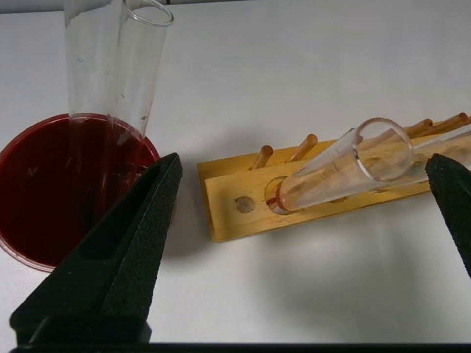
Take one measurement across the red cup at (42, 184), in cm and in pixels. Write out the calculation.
Physical span ~ 7.4 cm
Opposite edges: (31, 266), (51, 118)
Span in pixels = sqrt((51 - 31)**2 + (266 - 118)**2) = 149 px
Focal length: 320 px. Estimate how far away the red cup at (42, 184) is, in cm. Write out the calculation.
Distance from the camera = focal length * physical span / span in pixels = 320 * 7.4 / 149 = 15.9 cm
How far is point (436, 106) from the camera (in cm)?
31.8
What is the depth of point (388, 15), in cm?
33.3
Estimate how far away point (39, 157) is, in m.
0.170
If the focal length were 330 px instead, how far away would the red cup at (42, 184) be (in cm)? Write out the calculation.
Distance from the camera = focal length * physical span / span in pixels = 330 * 7.4 / 149 = 16.4 cm
